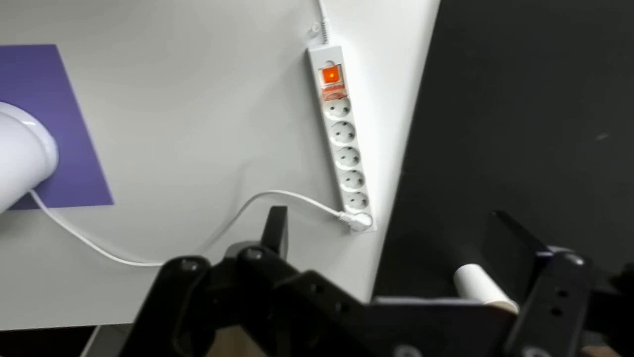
How far is the flat purple rectangular sheet at (x=76, y=153) from where the picture was taken (cm)? Roughly is fine.
=> 58 cm
What is the true 3D distance from the small white paper cup at (x=478, y=282) to the smooth white tabletop at (x=198, y=123) (cm)? Roughly is fine.
=> 58 cm
Between pixel (x=481, y=328) and pixel (x=252, y=199), how much farther out is the latter (cm)? Roughly is fine.
=> 55 cm
Which one is deeper in the image, the small white paper cup at (x=478, y=282) or the long white plastic power strip at (x=344, y=143)?
=> the small white paper cup
How far back from the lens is the squat white cylindrical electric kettle at (x=20, y=158) (cm)? Roughly is fine.
=> 50 cm
Work out which of pixel (x=119, y=100) and pixel (x=547, y=240) is closer to the camera.
=> pixel (x=119, y=100)
Compute the depth of the matte black tabletop at (x=520, y=123) in camera coordinates. In cm, please. Roughly is fine.
=> 60 cm
